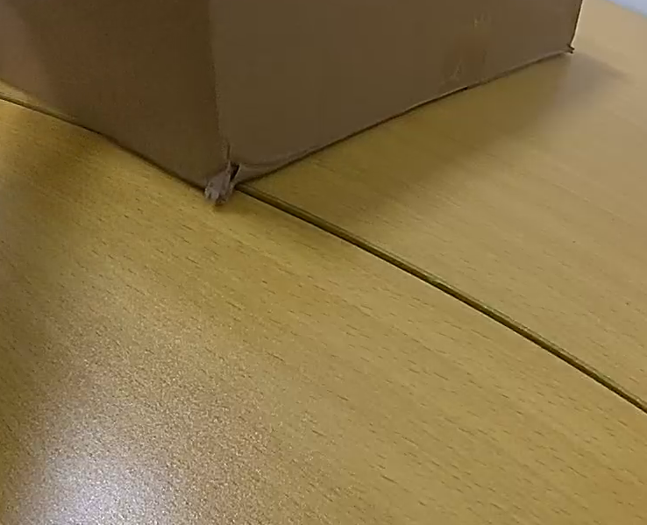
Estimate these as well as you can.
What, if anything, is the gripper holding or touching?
No gripper is visible in the photo, so nothing can be seen being held or touched.
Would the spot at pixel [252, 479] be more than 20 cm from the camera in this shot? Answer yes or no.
No.
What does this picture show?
A brown cardboard box with a crumpled, torn bottom corner rests on a light wood-grain surface across a dark seam.
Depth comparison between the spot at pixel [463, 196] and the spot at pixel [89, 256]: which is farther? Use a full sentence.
Between the spot at pixel [463, 196] and the spot at pixel [89, 256], the greater distance from the camera belongs to the spot at pixel [463, 196].
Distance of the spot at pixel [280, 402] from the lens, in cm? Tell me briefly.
The depth of the spot at pixel [280, 402] is 14.1 cm.
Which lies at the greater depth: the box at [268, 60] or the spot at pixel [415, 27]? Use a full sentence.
Between the box at [268, 60] and the spot at pixel [415, 27], the greater distance from the camera belongs to the spot at pixel [415, 27].
